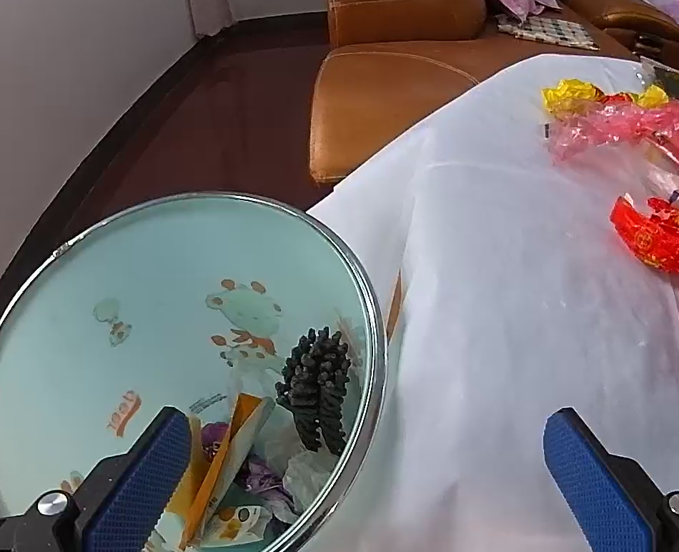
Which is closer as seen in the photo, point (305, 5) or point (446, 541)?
point (446, 541)

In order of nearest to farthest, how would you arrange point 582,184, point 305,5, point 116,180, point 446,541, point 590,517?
point 590,517
point 446,541
point 582,184
point 116,180
point 305,5

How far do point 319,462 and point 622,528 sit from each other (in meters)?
0.205

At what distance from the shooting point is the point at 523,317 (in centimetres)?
16.0

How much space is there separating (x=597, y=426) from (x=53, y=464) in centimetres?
27.8

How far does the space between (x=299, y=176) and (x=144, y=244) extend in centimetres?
111.6

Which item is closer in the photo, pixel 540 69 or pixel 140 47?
pixel 540 69

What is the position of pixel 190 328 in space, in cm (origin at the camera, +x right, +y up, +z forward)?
(-11.4, -3.9, 32.1)

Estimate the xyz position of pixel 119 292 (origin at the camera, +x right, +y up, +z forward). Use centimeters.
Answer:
(-15.0, -1.0, 27.3)

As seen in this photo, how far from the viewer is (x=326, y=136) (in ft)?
2.685

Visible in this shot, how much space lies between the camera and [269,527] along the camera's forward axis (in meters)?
0.290

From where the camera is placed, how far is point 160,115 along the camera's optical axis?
5.857 ft

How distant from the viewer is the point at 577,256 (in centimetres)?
18.1

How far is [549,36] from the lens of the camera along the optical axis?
42.28 inches

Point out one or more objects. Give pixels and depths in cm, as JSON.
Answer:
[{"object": "white wall", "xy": [31, 56], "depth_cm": 99.5}]

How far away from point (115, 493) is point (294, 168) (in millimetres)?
1368

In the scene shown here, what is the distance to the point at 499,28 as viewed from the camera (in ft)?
3.672

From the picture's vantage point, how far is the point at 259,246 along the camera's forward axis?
0.264m
